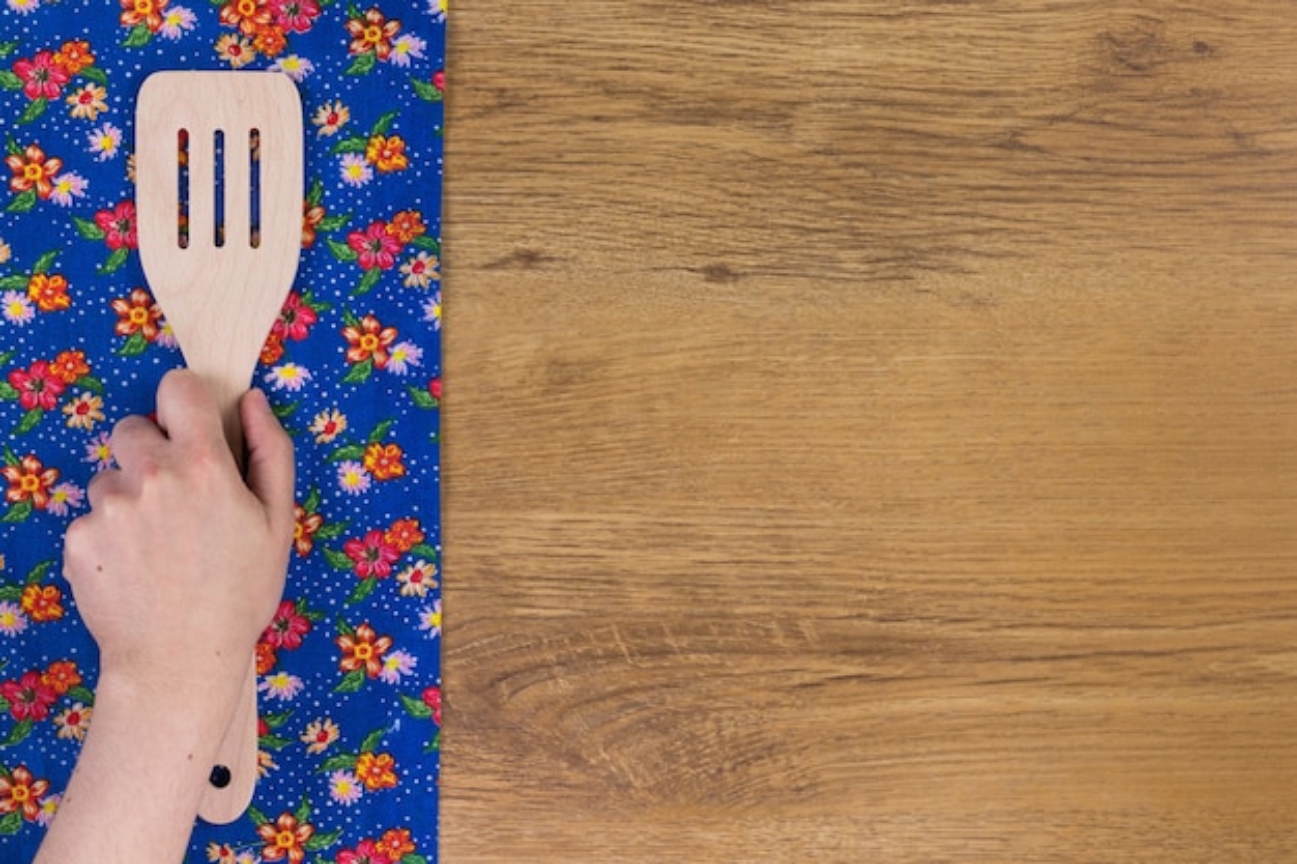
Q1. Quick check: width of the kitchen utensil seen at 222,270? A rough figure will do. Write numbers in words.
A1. six centimetres

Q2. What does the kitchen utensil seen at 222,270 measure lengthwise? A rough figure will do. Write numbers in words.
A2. thirty centimetres

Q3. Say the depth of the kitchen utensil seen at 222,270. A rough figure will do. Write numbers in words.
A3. seventy-seven centimetres

